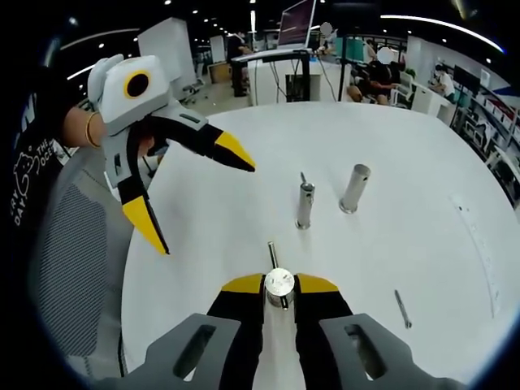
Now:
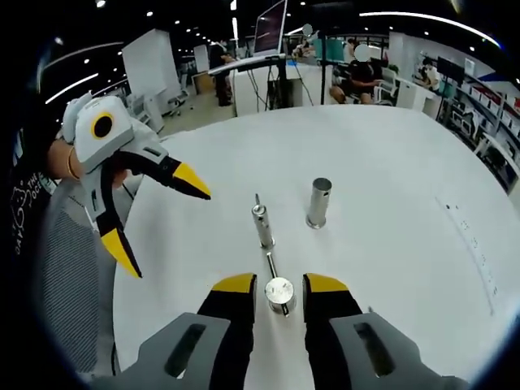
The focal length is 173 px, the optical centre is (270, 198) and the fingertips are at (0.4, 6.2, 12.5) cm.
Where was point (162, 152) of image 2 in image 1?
[202, 119]
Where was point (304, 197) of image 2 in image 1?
[335, 184]
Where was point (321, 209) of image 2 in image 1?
[356, 194]
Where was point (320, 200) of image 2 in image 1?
[358, 184]
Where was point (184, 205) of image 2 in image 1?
[209, 183]
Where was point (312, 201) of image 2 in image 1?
[349, 185]
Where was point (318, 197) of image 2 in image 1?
[357, 181]
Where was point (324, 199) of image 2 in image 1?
[362, 184]
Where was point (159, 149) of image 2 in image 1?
[198, 116]
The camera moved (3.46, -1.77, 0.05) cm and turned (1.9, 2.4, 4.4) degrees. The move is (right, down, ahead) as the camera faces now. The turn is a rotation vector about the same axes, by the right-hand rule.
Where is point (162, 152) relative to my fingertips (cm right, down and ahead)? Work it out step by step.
Same point in image 1: (202, 119)
Lens distortion: too large to triangulate
Depth ≈ 16.2 cm
Right of the camera ≈ -12.2 cm
Down from the camera ≈ -5.2 cm
Offset = (right, down, depth) − fingertips = (-12.2, -5.2, 16.2) − (0.4, 6.2, 12.5) = (-12.6, -11.4, 3.7) cm
Between the fingers? no
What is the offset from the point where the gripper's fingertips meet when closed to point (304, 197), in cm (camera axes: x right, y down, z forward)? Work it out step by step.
Same point in image 1: (335, 184)
Lens distortion: too large to triangulate
Depth ≈ 24.2 cm
Right of the camera = (x − centre x) × depth / focal length = (304 − 270) × 24.2 / 173 = 4.8 cm
Down from the camera = (y − centre y) × depth / focal length = (197 − 198) × 24.2 / 173 = -0.1 cm
Offset = (right, down, depth) − fingertips = (4.8, -0.1, 24.2) − (0.4, 6.2, 12.5) = (4.4, -6.3, 11.7) cm
Between the fingers? no
